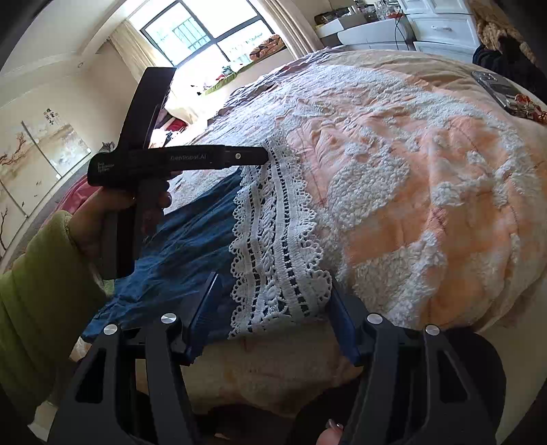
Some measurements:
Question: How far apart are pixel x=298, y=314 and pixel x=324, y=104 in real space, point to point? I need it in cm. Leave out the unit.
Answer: 31.0

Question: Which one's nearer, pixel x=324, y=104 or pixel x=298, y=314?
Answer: pixel x=298, y=314

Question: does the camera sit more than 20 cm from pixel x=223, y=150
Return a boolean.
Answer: false

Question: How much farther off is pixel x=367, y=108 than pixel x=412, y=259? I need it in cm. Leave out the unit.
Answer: 12.7

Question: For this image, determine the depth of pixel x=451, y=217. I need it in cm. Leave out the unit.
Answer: 8.0

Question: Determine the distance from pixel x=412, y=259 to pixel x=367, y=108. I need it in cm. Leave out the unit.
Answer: 21.6

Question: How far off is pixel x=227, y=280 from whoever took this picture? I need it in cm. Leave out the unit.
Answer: 14.4

